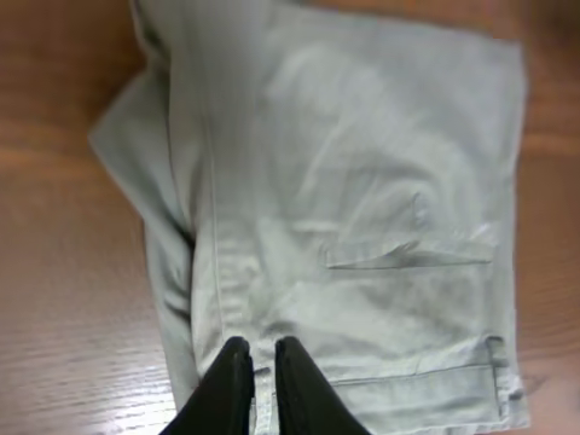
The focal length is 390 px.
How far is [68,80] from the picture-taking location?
0.657ft

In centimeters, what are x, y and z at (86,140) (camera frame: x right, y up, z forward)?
(-11.0, 4.1, 20.4)

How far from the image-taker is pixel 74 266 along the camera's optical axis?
0.201 metres

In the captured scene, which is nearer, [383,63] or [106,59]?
[106,59]

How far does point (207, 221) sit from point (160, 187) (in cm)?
2.9

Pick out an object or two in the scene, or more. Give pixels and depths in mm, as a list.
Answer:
- shorts (359, 181): 238 mm

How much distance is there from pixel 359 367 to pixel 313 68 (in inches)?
6.95

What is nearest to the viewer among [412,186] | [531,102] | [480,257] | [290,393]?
[290,393]

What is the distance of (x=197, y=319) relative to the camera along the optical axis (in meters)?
0.196

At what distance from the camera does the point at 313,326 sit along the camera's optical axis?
222 millimetres

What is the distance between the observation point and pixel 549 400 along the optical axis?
33.6 centimetres

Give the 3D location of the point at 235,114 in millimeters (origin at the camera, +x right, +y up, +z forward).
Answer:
(-30, 55, 207)

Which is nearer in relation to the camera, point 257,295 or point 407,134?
point 257,295

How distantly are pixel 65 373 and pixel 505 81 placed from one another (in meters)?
0.349

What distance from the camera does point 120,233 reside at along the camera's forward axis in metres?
0.210

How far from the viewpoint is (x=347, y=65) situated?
0.238 meters

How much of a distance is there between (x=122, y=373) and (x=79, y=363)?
0.024 meters

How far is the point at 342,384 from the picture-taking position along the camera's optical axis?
231 millimetres
